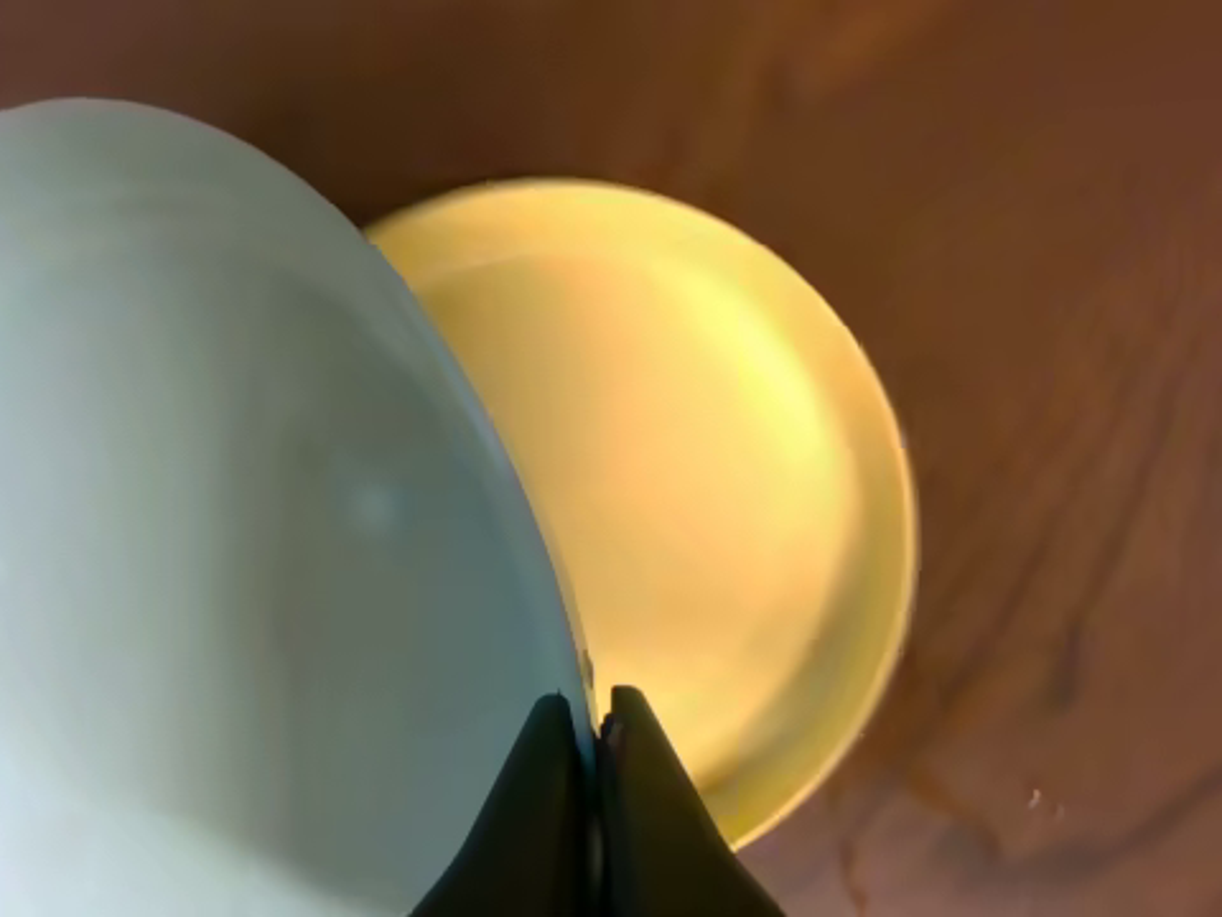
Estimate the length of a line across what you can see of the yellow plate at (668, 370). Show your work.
Real size: about 16.9 cm
Edges: (561, 182), (844, 752)
Apparent size = sqrt((844 - 561)^2 + (752 - 182)^2) = 636 px
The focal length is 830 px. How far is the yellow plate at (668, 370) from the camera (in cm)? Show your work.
Distance from the camera = focal length * real size / apparent size = 830 * 16.9 / 636 = 22.1 cm
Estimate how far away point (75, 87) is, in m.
0.275
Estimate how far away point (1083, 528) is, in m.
0.235
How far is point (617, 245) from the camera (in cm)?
24.2
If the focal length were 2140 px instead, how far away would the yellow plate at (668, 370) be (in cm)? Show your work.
Distance from the camera = focal length * real size / apparent size = 2140 * 16.9 / 636 = 56.9 cm
